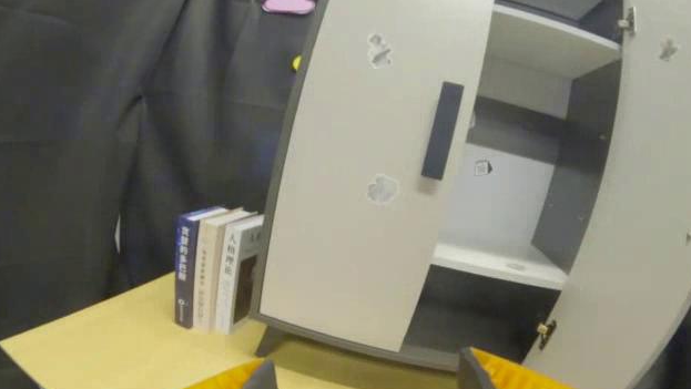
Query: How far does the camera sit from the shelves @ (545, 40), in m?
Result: Its depth is about 0.501 meters.
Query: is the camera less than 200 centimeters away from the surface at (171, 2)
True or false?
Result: true
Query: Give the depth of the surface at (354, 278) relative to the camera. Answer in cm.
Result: It's about 55.7 centimeters away.
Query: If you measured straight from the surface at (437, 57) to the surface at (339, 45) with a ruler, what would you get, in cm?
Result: approx 14.9 centimeters
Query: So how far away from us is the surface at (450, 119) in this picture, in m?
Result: Its depth is about 0.447 meters.
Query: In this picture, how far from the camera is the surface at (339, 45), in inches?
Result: Looks like 19.6 inches.
